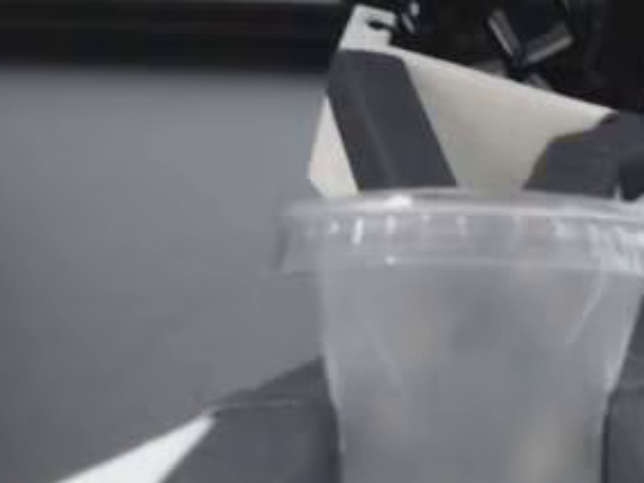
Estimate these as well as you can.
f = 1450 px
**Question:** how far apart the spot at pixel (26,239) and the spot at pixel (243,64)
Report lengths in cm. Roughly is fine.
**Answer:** 13

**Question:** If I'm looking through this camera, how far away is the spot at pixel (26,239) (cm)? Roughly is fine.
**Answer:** 45

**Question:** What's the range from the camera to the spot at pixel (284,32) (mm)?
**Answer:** 567

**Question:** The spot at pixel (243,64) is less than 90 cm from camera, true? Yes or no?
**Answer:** yes

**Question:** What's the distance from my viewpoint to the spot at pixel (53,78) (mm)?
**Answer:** 553

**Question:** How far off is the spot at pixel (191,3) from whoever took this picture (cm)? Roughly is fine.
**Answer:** 57

